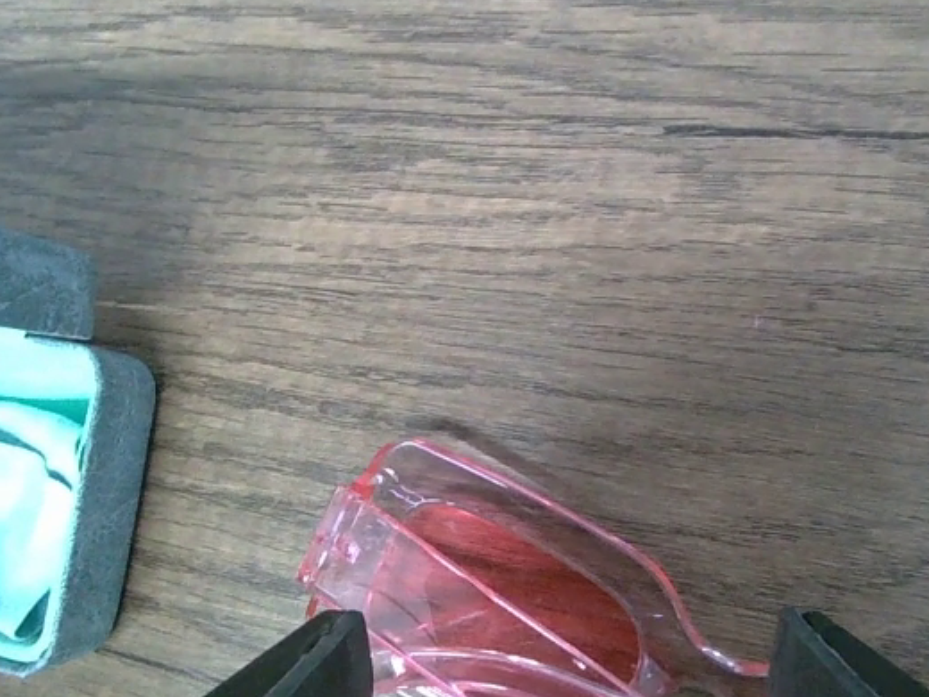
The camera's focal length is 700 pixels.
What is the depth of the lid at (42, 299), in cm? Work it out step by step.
Actual size ≈ 1.7 cm
Opposite edges: (42, 240), (42, 333)
Size in pixels = 333 - 240 = 93 px
Distance from the camera = focal length * actual size / size in pixels = 700 * 1.7 / 93 = 12.8 cm
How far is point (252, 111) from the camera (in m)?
0.16
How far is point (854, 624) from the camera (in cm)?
11.9
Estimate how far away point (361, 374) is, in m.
0.14
